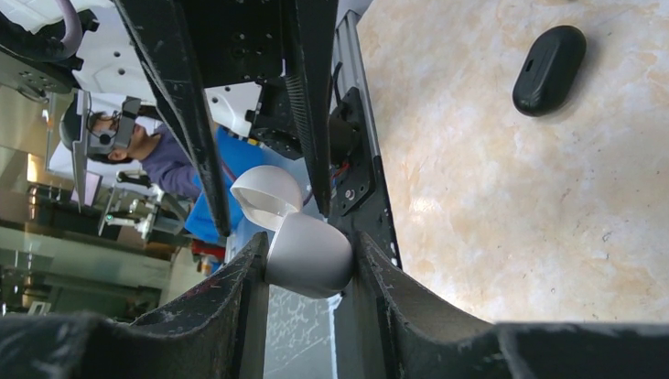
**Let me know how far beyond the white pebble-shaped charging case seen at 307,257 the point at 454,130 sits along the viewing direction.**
10.6 inches.

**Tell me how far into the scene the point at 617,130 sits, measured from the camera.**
9.8 inches.

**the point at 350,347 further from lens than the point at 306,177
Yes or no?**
No.

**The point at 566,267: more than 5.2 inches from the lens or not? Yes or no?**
Yes.

